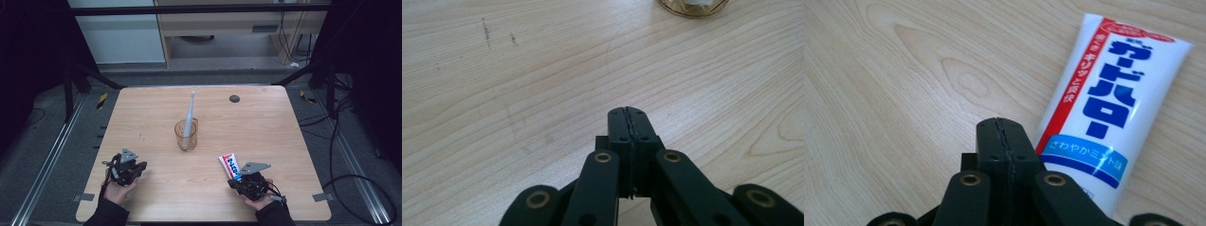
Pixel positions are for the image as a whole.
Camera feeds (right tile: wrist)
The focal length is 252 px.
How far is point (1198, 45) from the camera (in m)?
0.149
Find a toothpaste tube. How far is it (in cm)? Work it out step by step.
Location: (1103, 106)
Opposite edges: (1058, 87), (1148, 129)
Apparent size = sqrt((1148 - 1058)^2 + (129 - 87)^2) = 99 px
True size: about 4.5 cm
Distance = focal length * true size / apparent size = 252 * 4.5 / 99 = 11.5 cm
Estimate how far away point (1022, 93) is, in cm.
15.4
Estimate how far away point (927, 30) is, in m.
0.190
